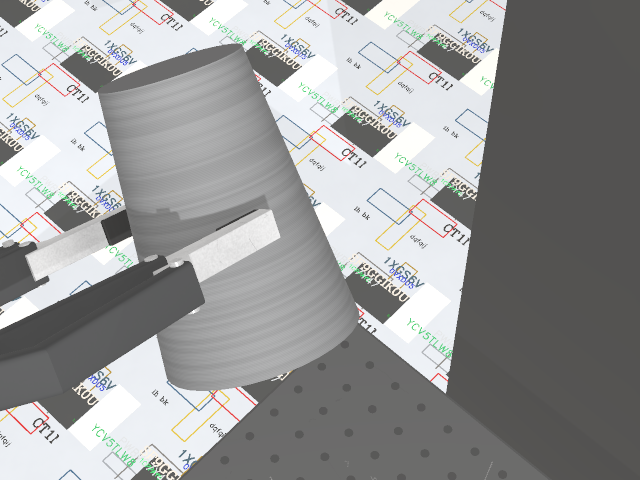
Q: From the camera, how far is the cup @ [204, 180]?
A: roughly 17.2 inches
Q: Is the point at [95, 290] nearer than 8.3 inches to the camera or not?
A: no
Q: From the viewpoint of this shot, is the point at [209, 184] under 30 inches away?
A: yes
Q: What's the range from the camera to the point at [255, 282]?
A: roughly 17.5 inches
Q: Range to the point at [80, 241]?
A: roughly 19.0 inches
Q: Which is nearer in depth, the point at [501, 204] or the point at [164, 42]?
A: the point at [501, 204]
Q: How far does the point at [427, 32] lie from the point of view of this shot?
A: roughly 81.1 inches
Q: What distance is there between the cup @ [204, 180] and the point at [80, 241]?
A: roughly 2.9 inches
